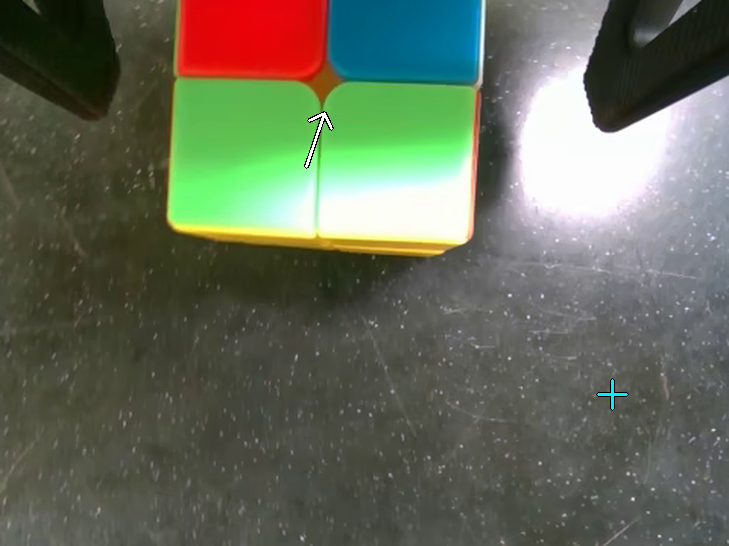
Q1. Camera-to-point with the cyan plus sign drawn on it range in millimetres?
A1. Approx. 128 mm.

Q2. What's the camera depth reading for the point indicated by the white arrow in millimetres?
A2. Approx. 78 mm.

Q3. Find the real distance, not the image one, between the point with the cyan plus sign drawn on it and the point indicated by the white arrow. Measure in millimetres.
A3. Approx. 102 mm.

